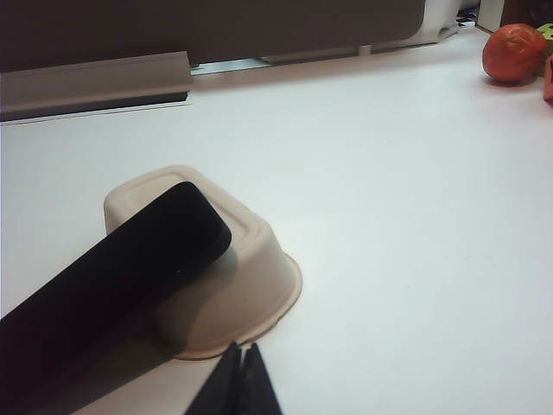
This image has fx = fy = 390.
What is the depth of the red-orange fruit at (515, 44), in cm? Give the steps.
Actual span: about 7.9 cm
Endpoints: (515, 23), (515, 84)
Span in the image = 84 - 23 = 61 px
Depth = focal length * actual span / span in the image = 390 * 7.9 / 61 = 50.5 cm
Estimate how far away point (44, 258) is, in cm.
34.0
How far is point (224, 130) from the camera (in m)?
0.523
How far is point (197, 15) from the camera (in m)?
0.661
